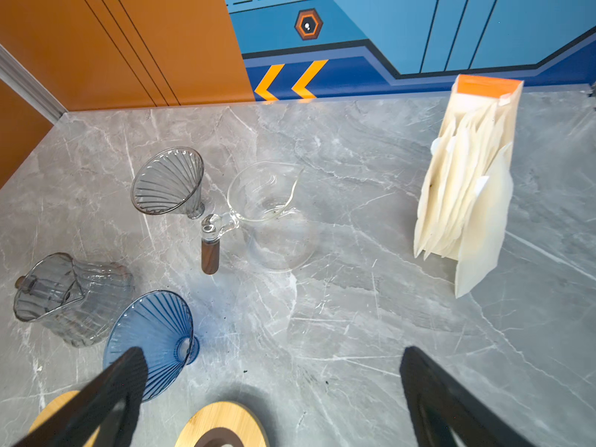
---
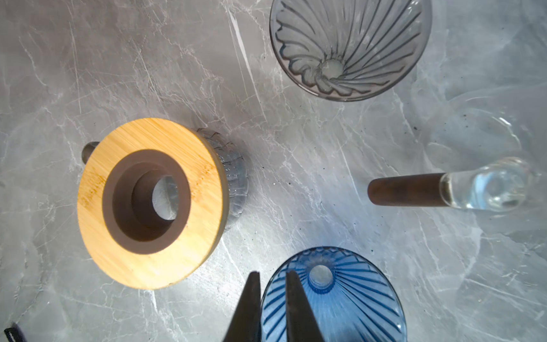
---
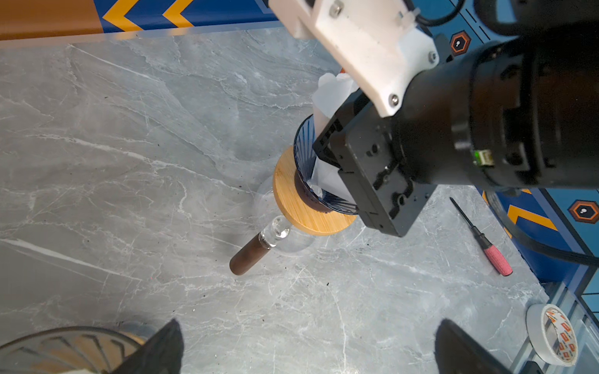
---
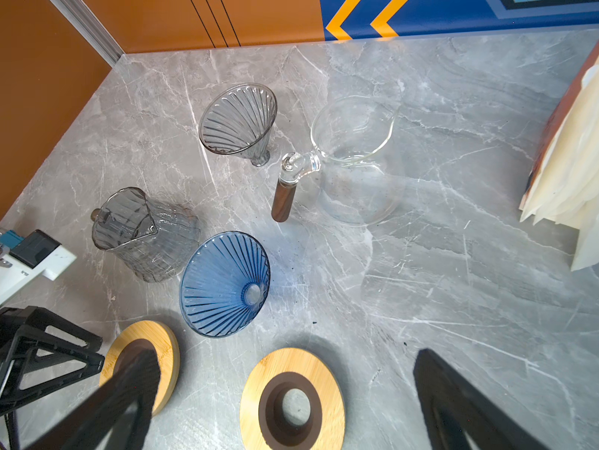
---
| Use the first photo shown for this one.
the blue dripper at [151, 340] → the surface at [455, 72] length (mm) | 595 |
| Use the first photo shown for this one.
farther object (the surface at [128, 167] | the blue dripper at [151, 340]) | surface at [128, 167] |
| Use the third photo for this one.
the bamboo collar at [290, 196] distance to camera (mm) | 258 |
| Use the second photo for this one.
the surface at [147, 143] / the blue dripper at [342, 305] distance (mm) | 202 |
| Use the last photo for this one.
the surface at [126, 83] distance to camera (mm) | 587 |
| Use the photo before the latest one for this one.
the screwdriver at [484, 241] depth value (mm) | 481 |
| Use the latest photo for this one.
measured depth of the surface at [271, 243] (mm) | 333 |
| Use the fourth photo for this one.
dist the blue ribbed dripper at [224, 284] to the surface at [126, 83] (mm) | 589 |
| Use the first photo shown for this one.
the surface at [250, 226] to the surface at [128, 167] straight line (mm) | 317 |
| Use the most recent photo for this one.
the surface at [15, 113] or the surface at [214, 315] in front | surface at [214, 315] |
